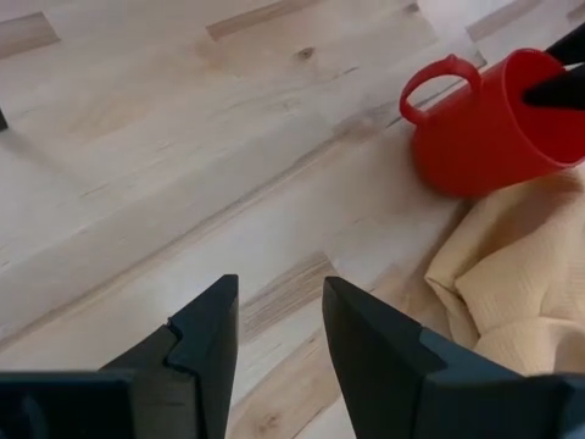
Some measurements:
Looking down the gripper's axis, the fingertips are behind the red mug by 0.181 m.
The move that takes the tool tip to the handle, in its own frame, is 0.130 m to the right, 0.065 m up and 0.191 m forward.
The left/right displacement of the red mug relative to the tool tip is 0.160 m to the right.
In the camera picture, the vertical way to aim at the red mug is up.
